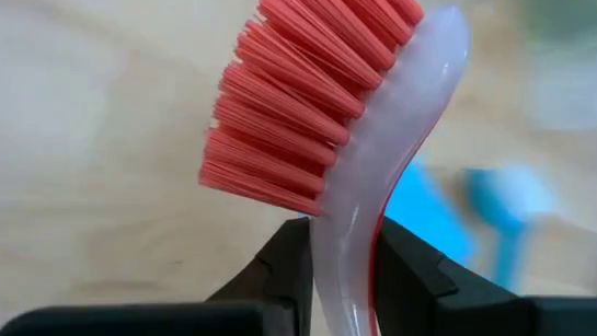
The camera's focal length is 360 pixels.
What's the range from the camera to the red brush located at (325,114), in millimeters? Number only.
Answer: 76
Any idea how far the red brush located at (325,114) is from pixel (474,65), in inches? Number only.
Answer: 8.6
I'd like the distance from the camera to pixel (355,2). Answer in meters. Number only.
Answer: 0.069
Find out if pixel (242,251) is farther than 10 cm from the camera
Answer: yes
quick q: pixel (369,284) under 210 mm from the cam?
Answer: yes
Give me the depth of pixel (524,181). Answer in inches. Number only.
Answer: 8.3
